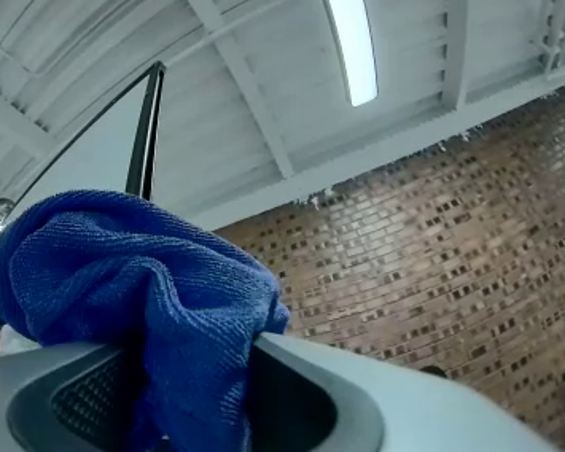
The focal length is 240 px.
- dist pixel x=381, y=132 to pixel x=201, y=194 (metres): 1.7
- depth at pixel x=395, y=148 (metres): 2.0
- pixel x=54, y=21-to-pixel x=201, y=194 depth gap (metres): 1.6
